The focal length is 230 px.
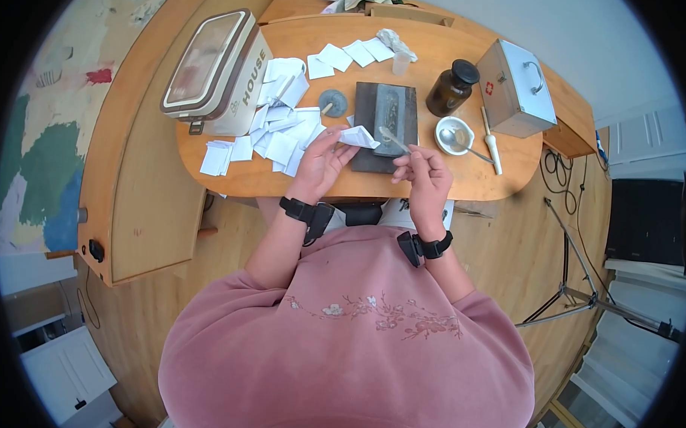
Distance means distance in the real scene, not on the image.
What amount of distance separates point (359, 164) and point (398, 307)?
0.310 m

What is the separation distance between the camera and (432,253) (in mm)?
389

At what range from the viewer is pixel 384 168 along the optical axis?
0.483 m

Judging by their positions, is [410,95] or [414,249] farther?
[410,95]

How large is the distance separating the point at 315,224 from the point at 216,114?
0.309 metres

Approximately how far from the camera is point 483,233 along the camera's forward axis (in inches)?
44.03

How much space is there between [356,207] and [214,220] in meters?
0.937

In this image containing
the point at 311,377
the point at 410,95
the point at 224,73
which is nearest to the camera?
the point at 311,377

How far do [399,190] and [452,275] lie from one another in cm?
24.0

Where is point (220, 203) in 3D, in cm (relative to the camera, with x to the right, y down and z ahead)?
(-71.3, -6.6, 120.1)

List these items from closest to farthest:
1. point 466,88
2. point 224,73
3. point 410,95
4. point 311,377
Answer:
point 311,377 < point 224,73 < point 466,88 < point 410,95

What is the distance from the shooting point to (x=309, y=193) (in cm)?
42.6

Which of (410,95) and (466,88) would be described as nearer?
(466,88)

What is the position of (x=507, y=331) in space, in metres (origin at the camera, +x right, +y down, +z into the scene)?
(0.275, 0.194, 0.274)

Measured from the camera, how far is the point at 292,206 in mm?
425

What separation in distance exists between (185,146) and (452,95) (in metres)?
0.715

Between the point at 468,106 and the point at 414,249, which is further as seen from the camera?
the point at 468,106

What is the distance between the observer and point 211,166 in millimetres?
532

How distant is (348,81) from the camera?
1.708ft

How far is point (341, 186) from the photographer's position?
52.0cm

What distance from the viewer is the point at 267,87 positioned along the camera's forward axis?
0.506 meters

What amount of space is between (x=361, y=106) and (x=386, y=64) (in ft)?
0.578

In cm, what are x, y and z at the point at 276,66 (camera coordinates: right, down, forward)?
(-17.1, -38.1, 48.8)
